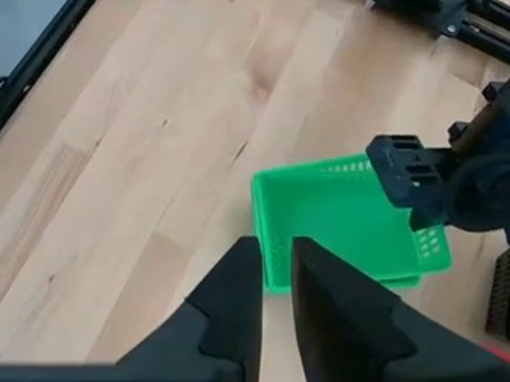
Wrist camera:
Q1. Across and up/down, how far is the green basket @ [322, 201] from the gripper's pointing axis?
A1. right 9.1 cm, then down 14.3 cm

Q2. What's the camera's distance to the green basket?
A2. ~49.6 cm

